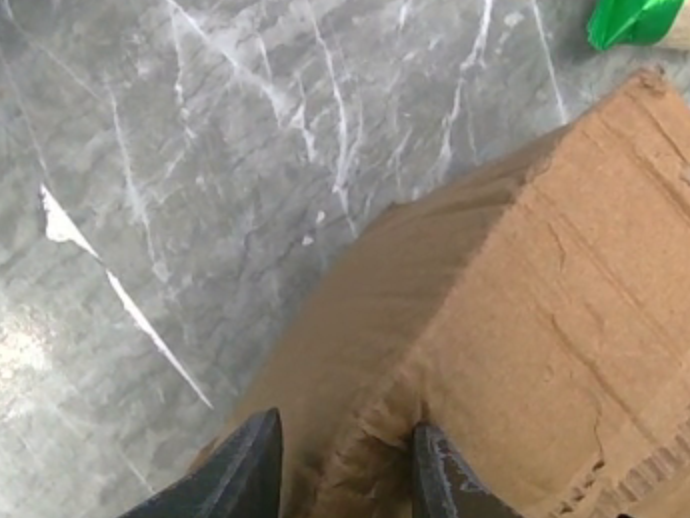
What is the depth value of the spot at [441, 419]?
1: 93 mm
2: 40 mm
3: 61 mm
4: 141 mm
4: 141 mm
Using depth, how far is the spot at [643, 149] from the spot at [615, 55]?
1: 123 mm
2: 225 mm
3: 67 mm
2: 225 mm
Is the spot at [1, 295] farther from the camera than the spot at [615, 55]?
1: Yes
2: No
2: No
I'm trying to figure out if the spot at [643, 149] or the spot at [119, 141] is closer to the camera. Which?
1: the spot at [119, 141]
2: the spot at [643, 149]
2: the spot at [643, 149]
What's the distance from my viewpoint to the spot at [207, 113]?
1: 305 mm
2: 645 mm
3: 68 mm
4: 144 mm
1: 305 mm
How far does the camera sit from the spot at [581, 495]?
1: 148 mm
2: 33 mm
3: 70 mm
1: 148 mm
